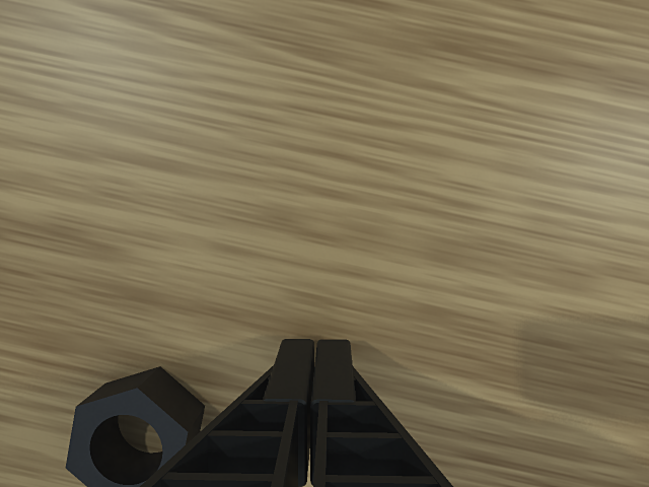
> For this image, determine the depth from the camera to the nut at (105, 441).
Roughly 14.2 cm.
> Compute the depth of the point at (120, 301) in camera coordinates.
Its depth is about 14.7 cm.
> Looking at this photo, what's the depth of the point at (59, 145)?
Somewhere near 14.3 cm.
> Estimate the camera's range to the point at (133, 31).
The depth is 13.9 cm.
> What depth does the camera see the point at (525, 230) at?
I'd estimate 14.0 cm.
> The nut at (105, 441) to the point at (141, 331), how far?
Around 3.4 cm, point to point.
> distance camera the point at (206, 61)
The camera is 13.9 cm from the point at (206, 61).
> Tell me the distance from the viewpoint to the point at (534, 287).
The camera is 14.2 cm from the point at (534, 287).
